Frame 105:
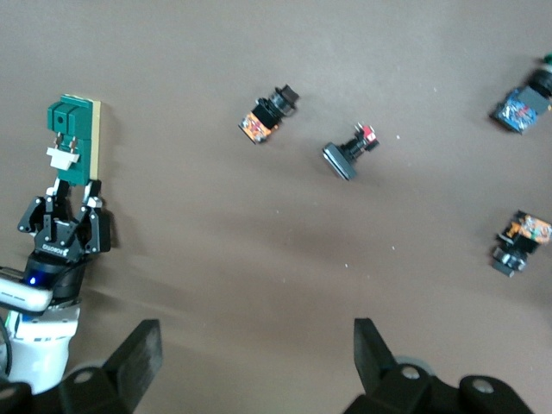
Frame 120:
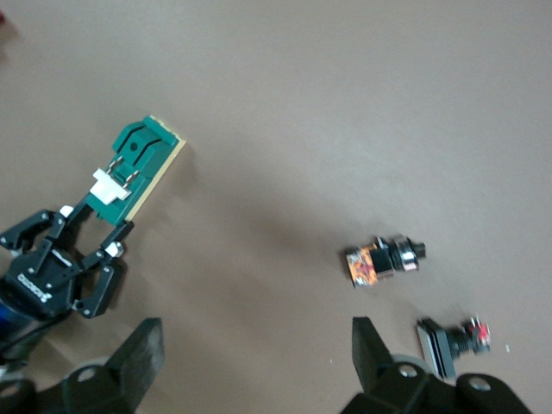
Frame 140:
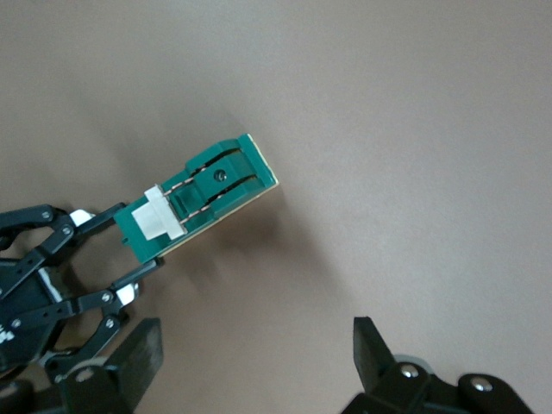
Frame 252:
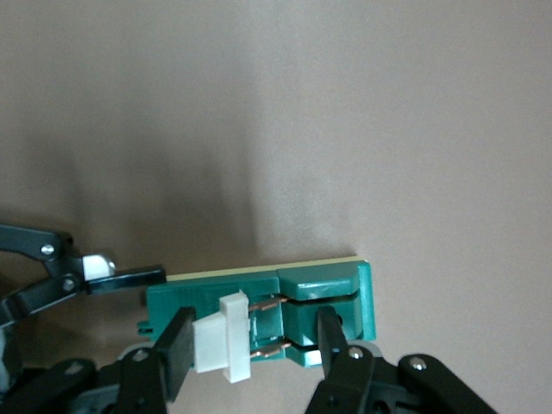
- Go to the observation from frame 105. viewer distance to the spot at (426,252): 17.4in
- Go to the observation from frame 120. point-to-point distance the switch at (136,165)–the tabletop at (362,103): 9.4in
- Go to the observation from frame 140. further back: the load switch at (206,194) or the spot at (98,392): The load switch at (206,194)
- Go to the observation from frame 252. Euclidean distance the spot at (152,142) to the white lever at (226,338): 4.6in
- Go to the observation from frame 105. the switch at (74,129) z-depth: 17.2in
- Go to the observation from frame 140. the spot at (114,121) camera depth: 10.9in
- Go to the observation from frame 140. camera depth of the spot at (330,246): 10.5in
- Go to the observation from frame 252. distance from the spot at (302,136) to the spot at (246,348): 4.8in
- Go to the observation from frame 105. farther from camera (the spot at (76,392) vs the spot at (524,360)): The spot at (524,360)
